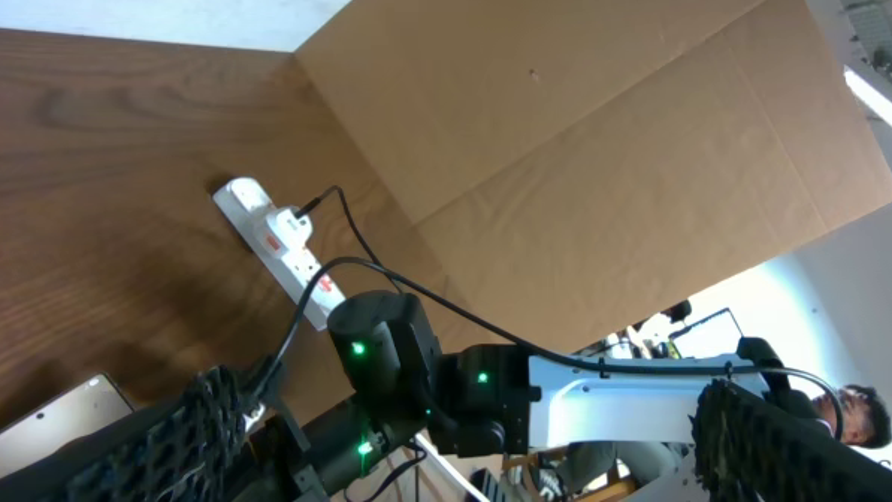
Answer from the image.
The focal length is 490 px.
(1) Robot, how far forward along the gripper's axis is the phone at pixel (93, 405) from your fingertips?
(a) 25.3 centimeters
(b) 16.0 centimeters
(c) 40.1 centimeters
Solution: b
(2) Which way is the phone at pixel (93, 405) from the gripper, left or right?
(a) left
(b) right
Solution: a
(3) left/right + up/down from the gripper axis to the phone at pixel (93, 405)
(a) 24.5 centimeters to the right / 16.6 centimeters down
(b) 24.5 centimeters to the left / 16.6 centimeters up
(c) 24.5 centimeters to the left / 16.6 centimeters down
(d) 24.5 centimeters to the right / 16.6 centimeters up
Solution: c
